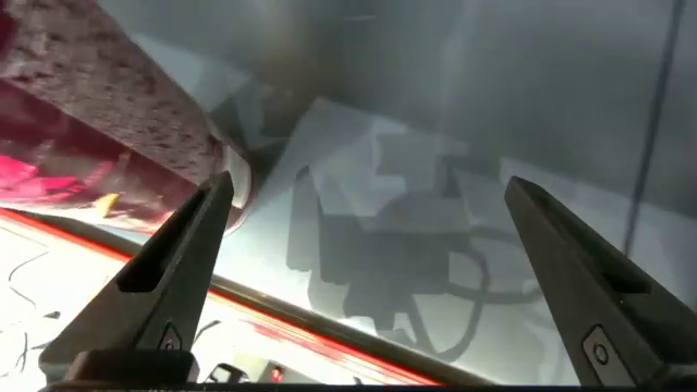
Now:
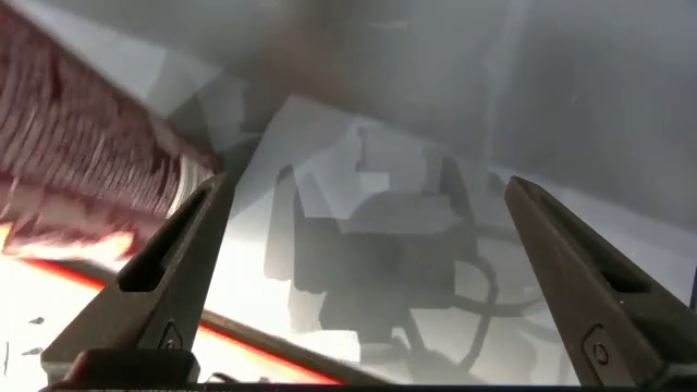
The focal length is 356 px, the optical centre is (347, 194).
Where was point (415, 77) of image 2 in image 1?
[423, 80]
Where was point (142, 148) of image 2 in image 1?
[199, 136]
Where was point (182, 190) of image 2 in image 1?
hidden
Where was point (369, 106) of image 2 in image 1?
[382, 105]
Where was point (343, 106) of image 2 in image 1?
[359, 104]
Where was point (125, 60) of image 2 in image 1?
[168, 64]
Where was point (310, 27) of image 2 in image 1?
[330, 36]
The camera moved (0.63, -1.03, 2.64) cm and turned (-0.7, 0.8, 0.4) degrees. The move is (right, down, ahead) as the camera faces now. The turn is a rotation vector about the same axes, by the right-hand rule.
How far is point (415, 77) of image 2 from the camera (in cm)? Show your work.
In image 1: (423, 80)
Lens distortion: small
Without the rotation = (423, 80) rotated by (0.7, -0.8, -0.4) degrees = (417, 75)
Parallax in x = 417 - 415 = 2 px, too small to triangulate
Depth by eye ≈ 20.0 cm
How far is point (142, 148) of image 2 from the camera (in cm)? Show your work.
In image 1: (199, 136)
Lens distortion: small
Without the rotation = (199, 136) rotated by (0.7, -0.8, -0.4) degrees = (192, 132)
Parallax in x = 192 - 142 = 50 px
Pixels from centre = 192 - 347 = -155 px
Depth = (focal length * move right - pixels from centre * move ahead) / parallax = (356 * 0.63 - (-155) * 2.64) / 50 = (224.28 - (-409.2)) / 50 = 633.48 / 50 = 12.7 cm
